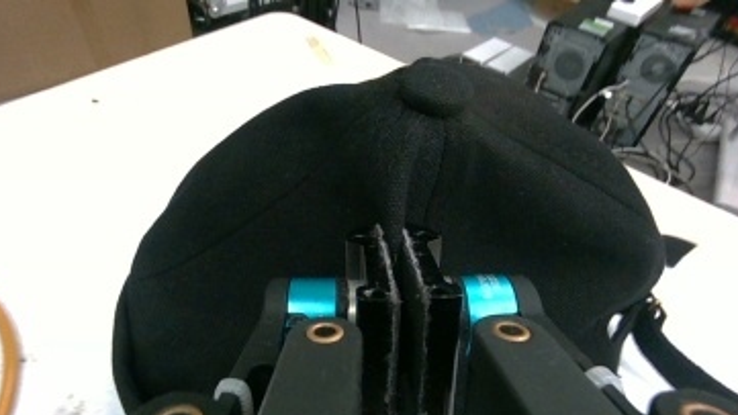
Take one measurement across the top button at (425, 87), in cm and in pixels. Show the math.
Physical span ≈ 2.3 cm
Opposite edges: (399, 87), (471, 87)
Span in pixels = 471 − 399 = 72 px
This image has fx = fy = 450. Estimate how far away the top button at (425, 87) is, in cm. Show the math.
Depth = focal length × physical span ÷ span in pixels = 450 × 2.3 ÷ 72 = 14.4 cm
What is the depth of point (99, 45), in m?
1.460
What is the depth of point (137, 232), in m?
0.230
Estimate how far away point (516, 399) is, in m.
0.058
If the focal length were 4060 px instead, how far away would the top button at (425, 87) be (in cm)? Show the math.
Depth = focal length × physical span ÷ span in pixels = 4060 × 2.3 ÷ 72 = 129.7 cm
